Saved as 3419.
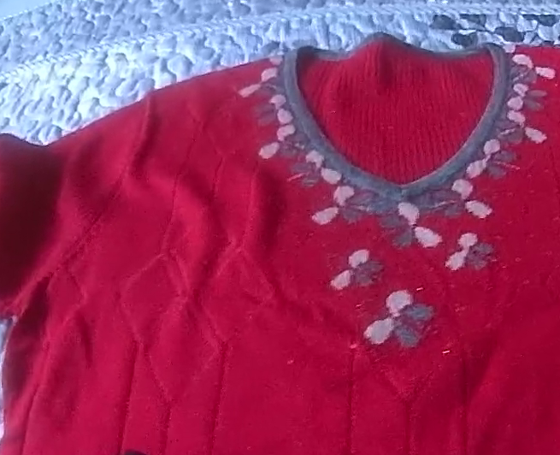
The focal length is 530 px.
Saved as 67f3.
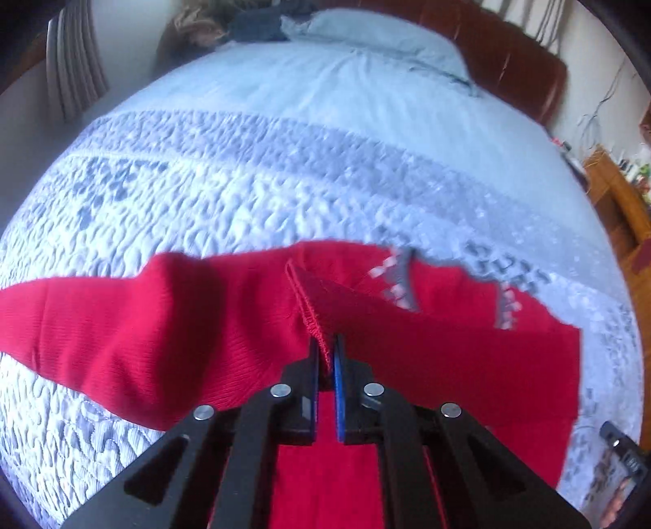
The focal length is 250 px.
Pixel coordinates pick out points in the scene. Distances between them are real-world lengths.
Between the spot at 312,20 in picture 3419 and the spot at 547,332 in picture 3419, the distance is 32 centimetres.
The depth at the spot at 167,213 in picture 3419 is 31 centimetres.
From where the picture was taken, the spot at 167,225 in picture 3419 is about 30 centimetres away.
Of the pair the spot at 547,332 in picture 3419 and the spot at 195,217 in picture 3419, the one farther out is the spot at 195,217 in picture 3419.
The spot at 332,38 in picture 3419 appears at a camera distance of 40 centimetres.
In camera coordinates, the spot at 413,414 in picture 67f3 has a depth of 6 centimetres.
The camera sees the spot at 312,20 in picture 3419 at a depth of 42 centimetres.
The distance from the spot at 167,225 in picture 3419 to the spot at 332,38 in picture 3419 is 20 centimetres.
